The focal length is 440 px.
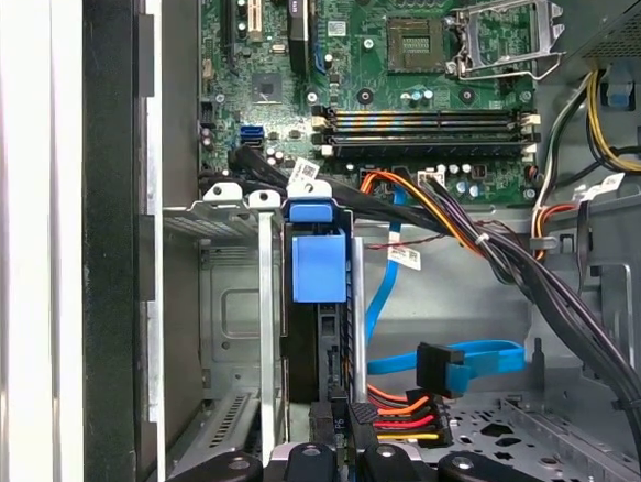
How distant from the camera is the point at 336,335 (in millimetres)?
176

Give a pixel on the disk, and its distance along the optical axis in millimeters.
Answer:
[318, 316], 176 millimeters

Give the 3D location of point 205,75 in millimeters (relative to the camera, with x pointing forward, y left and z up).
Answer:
(318, 84, 120)

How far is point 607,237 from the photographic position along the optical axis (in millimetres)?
250

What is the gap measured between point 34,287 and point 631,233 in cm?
39.6

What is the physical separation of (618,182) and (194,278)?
0.876 feet

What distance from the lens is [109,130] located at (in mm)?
156

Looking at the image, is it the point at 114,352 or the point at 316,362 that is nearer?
the point at 114,352

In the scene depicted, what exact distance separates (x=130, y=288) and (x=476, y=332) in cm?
26.4

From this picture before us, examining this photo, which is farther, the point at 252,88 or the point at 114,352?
the point at 252,88

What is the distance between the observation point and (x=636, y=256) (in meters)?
0.23

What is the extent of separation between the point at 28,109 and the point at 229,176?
192mm

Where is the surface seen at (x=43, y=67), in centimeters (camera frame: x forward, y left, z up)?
(33.8, 21.6, 13.5)

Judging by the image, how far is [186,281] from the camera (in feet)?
0.93

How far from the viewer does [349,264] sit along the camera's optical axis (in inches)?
7.14

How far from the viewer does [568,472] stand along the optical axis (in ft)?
0.71

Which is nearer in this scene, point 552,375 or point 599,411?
point 599,411

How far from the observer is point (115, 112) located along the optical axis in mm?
157

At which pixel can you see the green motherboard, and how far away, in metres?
(405, 85), 0.324 metres
